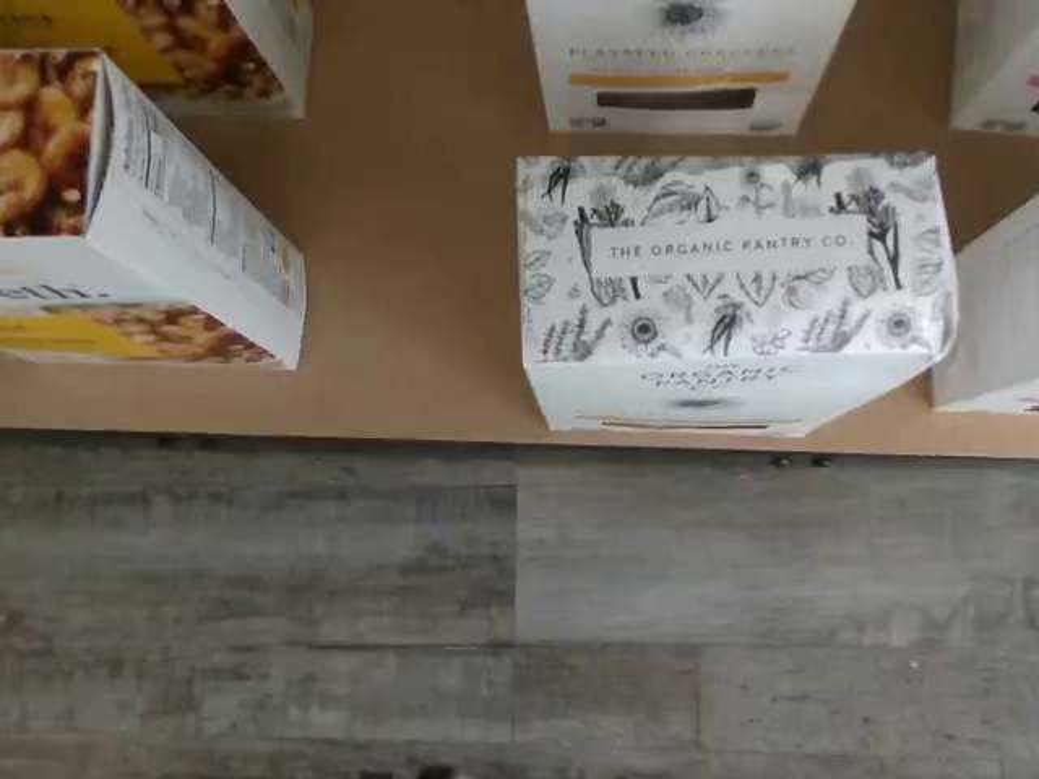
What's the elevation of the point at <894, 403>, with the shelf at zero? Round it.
It's 0 centimetres up.

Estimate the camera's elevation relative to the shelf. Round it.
The camera is at 46 centimetres.

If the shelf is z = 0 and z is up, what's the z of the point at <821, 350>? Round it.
Its height is 18 centimetres.

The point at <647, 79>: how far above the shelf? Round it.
It's 6 centimetres up.

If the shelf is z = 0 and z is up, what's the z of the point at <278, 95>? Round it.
Its height is 3 centimetres.

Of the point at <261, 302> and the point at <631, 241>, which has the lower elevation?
It's the point at <261, 302>.

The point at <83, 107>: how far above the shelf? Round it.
It's 20 centimetres up.

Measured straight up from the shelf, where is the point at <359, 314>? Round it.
Its height is 0 centimetres.

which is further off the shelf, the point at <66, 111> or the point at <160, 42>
The point at <66, 111> is higher.

